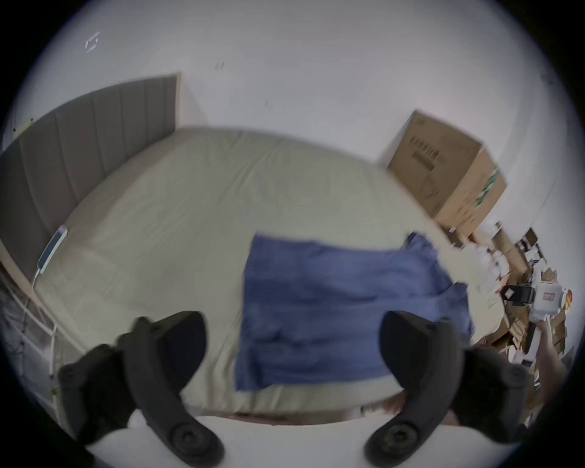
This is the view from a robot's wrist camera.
At what distance from the camera does the point at (374, 302) appear, in inches? Reply in plain English.
The camera is separated from the point at (374, 302) by 12.0 inches.
What distance is the point at (200, 374) from the camera at, in inches? Reply in plain English.
Looking through the camera, the point at (200, 374) is about 6.7 inches away.
i need the depth for the point at (358, 189)
(in inches) Reply in plain English.
The point at (358, 189) is at a depth of 25.8 inches.
Which is the more faraway one, the point at (232, 316) or the point at (171, 183)? Reply in plain English.
Given the point at (232, 316) and the point at (171, 183), the farther one from the lens is the point at (171, 183).
What's the depth to the point at (225, 328), in inches? Reply in plain English.
The depth at the point at (225, 328) is 9.1 inches.
For this image, determine the depth of the point at (279, 196). (in inches) Reply in plain English.
In this image, the depth of the point at (279, 196) is roughly 19.2 inches.
Straight-line distance, the point at (232, 316) to the point at (374, 302), in inches? Reply in plain English.
A string stretched from the point at (232, 316) to the point at (374, 302) would measure 10.5 inches.
